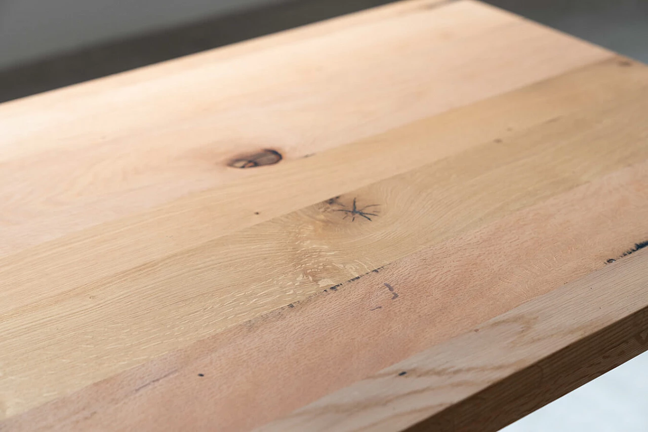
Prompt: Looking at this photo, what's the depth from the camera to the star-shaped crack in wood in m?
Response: 0.964

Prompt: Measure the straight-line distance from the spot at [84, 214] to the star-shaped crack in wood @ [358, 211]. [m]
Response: 0.267

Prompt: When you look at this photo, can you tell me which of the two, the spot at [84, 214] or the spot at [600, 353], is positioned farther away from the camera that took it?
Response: spot at [84, 214]

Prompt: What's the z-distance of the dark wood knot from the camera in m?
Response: 1.056

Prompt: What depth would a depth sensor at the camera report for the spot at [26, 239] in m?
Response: 0.942

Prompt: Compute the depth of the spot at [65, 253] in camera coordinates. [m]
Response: 0.920

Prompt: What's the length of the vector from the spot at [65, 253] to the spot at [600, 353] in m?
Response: 0.486

